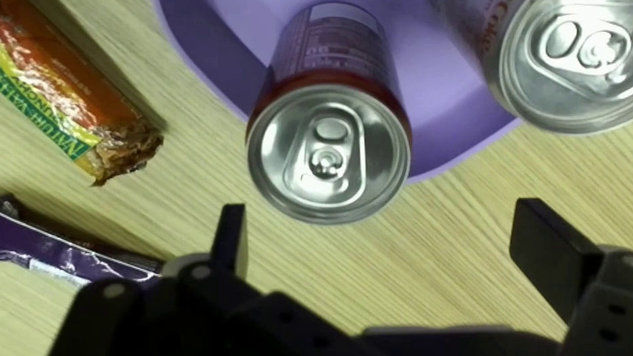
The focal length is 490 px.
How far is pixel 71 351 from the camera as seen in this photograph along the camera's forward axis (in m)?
0.09

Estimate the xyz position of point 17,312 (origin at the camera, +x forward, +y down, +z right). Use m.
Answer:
(0.358, 0.101, -0.224)

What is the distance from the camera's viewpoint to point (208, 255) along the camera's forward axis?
4.98 inches

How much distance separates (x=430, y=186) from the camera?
0.973 ft

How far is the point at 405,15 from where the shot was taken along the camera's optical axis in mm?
242

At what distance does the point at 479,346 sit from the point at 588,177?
0.23 meters

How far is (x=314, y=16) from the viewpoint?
8.40 inches

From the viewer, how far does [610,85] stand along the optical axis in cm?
14.7

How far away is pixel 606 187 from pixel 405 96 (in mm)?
131

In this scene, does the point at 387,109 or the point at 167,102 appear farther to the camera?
the point at 167,102

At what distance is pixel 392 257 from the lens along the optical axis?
0.32 meters

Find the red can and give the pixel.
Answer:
(328, 154)

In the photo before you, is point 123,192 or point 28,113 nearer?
point 28,113

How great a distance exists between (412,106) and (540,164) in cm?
8.3

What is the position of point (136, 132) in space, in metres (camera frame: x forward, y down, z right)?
(0.257, -0.024, -0.096)

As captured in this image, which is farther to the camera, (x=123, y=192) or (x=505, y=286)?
(x=505, y=286)

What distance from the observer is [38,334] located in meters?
0.37

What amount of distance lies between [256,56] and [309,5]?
3.7 centimetres

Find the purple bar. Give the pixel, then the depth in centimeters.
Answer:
[47, 252], 29.2 centimeters
